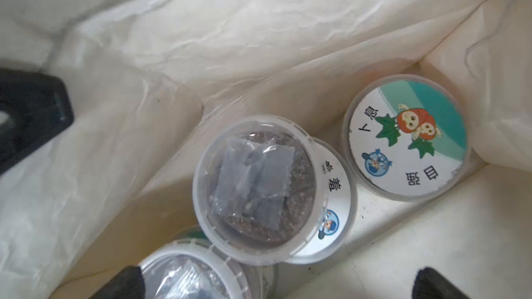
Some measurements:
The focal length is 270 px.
The span of the green-pictured lid at x=406, y=142 from edge to edge is 8.2 cm.
